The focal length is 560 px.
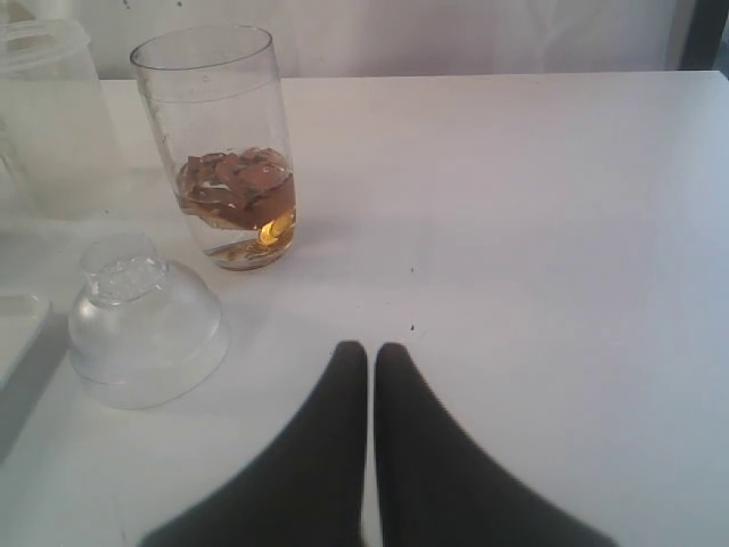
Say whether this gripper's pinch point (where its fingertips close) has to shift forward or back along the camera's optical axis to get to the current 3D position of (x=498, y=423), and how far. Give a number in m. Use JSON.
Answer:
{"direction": "forward", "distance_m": 0.174}

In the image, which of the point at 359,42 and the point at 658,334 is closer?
the point at 658,334

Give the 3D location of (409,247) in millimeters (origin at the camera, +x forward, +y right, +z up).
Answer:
(421, 35, 3)

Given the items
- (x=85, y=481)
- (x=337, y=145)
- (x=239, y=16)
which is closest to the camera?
(x=85, y=481)

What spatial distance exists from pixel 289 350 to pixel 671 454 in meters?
0.211

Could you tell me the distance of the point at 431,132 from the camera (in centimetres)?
57.5

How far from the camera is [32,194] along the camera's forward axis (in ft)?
1.578

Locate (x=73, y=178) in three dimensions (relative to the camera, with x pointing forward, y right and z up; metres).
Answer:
(0.478, -0.244, 0.062)

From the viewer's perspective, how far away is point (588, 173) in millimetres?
487

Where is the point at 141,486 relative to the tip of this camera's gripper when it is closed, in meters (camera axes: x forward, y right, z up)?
(0.161, -0.111, -0.083)

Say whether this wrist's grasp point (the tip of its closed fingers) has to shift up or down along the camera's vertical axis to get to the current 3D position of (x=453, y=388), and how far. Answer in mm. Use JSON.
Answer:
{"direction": "down", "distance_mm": 43}

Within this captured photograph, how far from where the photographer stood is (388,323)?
359 millimetres

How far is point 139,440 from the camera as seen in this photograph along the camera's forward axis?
0.303 metres

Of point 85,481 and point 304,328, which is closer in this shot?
point 85,481

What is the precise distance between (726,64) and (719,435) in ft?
1.860

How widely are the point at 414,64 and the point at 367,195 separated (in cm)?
30.7

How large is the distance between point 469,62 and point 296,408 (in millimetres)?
543

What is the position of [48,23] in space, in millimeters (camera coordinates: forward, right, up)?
(465, -258, 187)

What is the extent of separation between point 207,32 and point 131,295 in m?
0.182

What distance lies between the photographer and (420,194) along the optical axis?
0.482m

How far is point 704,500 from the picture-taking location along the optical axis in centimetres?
25.5

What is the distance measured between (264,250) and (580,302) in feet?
0.711

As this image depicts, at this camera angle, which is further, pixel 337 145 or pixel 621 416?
pixel 337 145

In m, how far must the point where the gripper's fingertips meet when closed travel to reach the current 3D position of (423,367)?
0.214

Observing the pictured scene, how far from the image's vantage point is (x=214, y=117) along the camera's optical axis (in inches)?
12.99

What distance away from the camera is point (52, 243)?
0.464 metres

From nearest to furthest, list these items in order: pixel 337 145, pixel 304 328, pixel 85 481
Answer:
1. pixel 85 481
2. pixel 304 328
3. pixel 337 145
